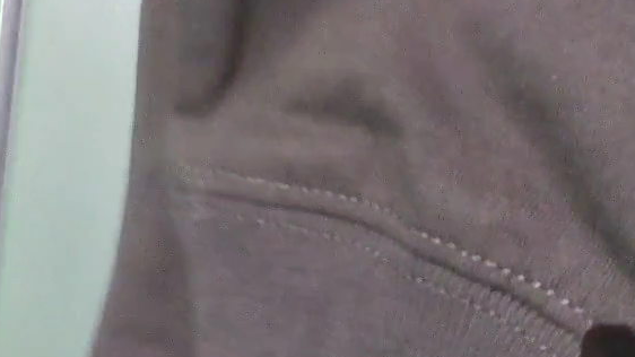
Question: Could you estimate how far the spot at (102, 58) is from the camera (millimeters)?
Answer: 194 mm

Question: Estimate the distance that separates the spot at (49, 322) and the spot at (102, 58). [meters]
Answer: 0.056 m

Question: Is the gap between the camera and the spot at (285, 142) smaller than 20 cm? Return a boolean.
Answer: true

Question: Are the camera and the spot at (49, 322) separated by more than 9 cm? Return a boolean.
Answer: true

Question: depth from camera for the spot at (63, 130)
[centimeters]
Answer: 20.0 cm

